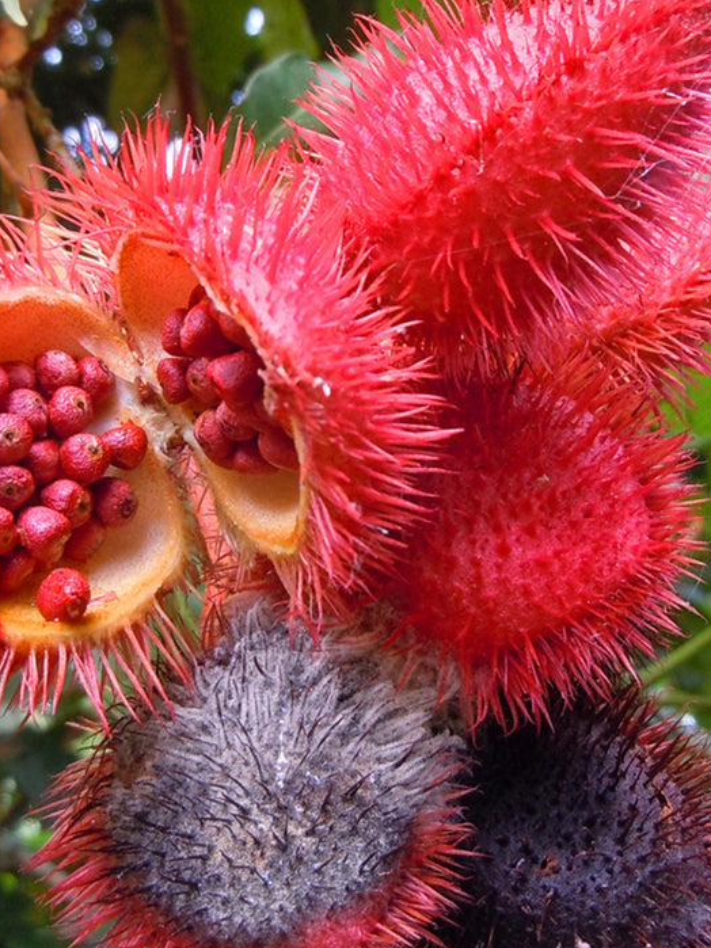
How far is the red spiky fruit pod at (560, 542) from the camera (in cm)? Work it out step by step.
Endpoints: (539, 363), (539, 716)
Physical size ≈ 3.4 cm
Size in pixels = 716 − 363 = 353 px
Focal length ≈ 1370 px
Depth = focal length × physical size ÷ size in pixels = 1370 × 3.4 ÷ 353 = 13.2 cm
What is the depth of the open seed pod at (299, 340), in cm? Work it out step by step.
Endpoints: (129, 130), (381, 569)
Physical size ≈ 4.5 cm
Size in pixels = √((381 − 129)² + (569 − 130)²) = 506 px
Depth = focal length × physical size ÷ size in pixels = 1370 × 4.5 ÷ 506 = 12.2 cm
